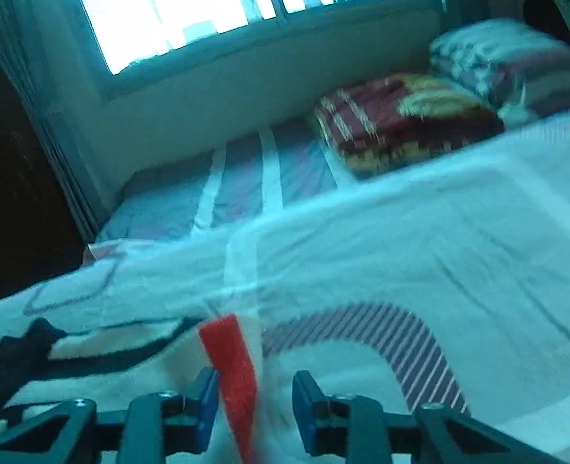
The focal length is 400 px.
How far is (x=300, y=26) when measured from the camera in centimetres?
159.2

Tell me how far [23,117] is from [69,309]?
1.750 m

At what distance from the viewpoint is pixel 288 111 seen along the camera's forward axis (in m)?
1.737

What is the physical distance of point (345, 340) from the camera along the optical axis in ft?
0.658

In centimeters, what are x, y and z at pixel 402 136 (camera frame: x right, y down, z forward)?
(33.0, -27.3, 108.9)

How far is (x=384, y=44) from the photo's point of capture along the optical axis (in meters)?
1.633

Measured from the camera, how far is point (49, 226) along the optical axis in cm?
182.0

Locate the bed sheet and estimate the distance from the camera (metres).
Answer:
(479, 268), 0.213 metres

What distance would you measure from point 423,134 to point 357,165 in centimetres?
21.6

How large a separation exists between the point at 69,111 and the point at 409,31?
61.11 inches

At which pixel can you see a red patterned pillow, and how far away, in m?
(399, 118), 1.088 m

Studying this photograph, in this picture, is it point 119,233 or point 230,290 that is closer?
point 230,290

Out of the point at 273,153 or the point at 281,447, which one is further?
the point at 273,153

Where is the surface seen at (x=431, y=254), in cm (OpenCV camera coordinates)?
(9.0, 1.2, 23.6)

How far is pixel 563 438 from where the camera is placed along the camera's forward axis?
0.374 feet

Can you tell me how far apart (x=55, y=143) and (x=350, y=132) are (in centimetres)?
124.9

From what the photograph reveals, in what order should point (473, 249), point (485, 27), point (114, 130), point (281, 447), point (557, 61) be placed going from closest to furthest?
1. point (281, 447)
2. point (473, 249)
3. point (557, 61)
4. point (485, 27)
5. point (114, 130)

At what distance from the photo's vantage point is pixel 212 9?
1630mm

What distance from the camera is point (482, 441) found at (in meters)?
0.070
